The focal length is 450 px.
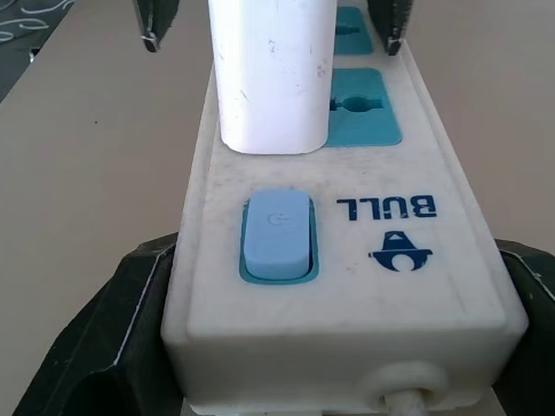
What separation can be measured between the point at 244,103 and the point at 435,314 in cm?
5.0

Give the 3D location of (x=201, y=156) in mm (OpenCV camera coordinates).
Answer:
(-16, -11, 94)

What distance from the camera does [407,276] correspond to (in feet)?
0.232

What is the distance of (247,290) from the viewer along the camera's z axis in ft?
0.229

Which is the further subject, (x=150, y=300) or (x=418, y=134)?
(x=418, y=134)

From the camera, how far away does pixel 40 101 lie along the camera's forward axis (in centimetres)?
18.6

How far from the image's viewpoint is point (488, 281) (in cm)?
6.9

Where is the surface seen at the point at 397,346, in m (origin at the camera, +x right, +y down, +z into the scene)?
(0.018, 0.021, 0.067)

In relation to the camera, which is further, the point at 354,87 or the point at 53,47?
the point at 53,47

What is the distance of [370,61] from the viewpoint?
0.119 metres

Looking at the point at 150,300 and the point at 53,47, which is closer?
the point at 150,300

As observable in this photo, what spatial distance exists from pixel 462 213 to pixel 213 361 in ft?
0.163

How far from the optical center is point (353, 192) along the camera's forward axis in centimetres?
8.4

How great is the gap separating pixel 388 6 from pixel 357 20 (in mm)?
17

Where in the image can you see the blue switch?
(277, 234)

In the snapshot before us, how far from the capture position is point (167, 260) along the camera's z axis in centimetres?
8.1

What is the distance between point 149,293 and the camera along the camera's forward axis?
71mm
